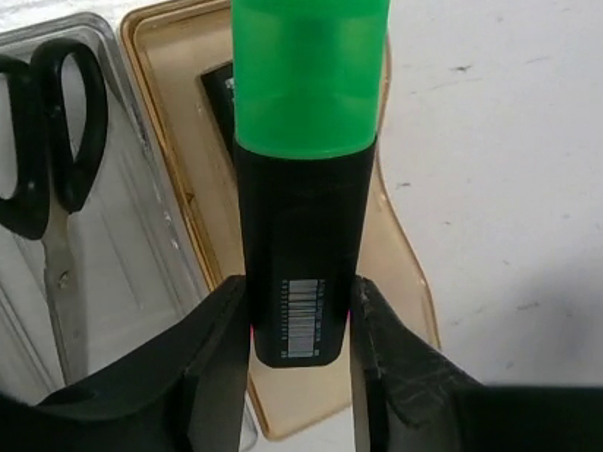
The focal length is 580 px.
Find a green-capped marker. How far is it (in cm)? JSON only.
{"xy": [308, 8], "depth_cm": 9.1}
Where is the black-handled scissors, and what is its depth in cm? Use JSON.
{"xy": [54, 177], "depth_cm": 20.0}
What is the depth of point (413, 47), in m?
0.26
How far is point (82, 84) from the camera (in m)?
0.22
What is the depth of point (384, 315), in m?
0.11
